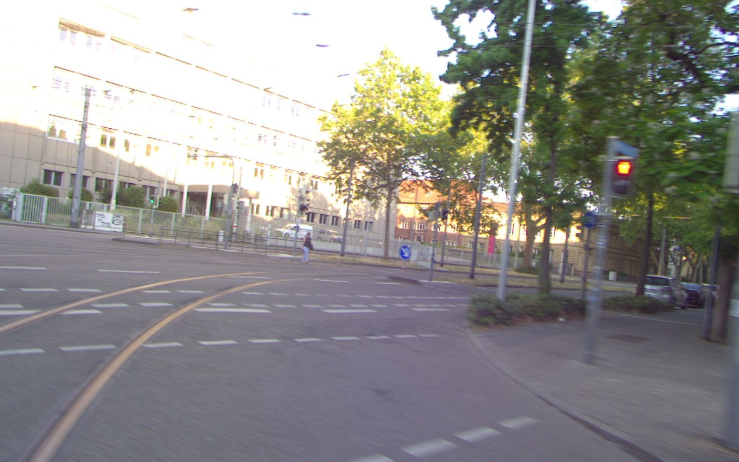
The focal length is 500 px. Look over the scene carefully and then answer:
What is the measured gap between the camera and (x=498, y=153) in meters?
16.3

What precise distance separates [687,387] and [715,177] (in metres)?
5.20

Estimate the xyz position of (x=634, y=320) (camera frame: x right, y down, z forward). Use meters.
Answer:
(8.97, 2.91, 16.77)

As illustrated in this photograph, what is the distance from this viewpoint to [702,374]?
26.1 ft

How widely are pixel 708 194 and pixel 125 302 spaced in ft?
37.8

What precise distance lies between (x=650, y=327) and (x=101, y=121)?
5461 cm

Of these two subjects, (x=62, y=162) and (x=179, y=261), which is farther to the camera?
(x=62, y=162)

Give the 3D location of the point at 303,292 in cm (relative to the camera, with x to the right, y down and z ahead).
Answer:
(-186, 167, 1400)

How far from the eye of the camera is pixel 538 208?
14.8 metres

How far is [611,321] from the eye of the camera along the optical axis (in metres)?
15.6

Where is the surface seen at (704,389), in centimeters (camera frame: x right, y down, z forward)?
(474, 215, 699)

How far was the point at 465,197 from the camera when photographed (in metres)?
46.3

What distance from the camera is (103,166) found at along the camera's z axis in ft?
175

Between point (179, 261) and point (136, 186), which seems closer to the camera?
point (179, 261)

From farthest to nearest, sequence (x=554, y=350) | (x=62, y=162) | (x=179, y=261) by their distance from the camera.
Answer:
(x=62, y=162), (x=179, y=261), (x=554, y=350)

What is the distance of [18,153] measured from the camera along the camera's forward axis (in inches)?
1888

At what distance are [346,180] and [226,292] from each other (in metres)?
25.1

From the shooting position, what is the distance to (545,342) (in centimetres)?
984

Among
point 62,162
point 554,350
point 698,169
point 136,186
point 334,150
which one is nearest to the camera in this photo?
point 554,350

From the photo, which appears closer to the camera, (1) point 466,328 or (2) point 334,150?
(1) point 466,328

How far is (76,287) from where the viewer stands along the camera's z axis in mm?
9889

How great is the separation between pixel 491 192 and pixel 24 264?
37004 mm

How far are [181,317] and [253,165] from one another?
2347 inches
